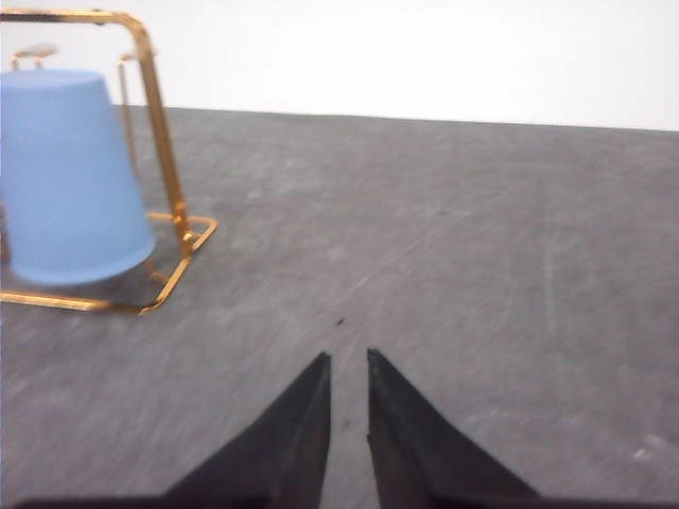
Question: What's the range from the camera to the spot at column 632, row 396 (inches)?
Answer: About 10.6 inches from the camera.

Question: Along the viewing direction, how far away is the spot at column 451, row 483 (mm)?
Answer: Depth: 70 millimetres.

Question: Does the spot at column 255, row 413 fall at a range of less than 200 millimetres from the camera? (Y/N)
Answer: N

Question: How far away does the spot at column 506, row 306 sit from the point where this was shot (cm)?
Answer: 33.4 centimetres, roughly.

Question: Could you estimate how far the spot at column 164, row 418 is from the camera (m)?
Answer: Roughly 0.252 metres.

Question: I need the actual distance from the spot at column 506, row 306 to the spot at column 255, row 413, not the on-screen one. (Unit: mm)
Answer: Roughly 184 millimetres in a straight line.

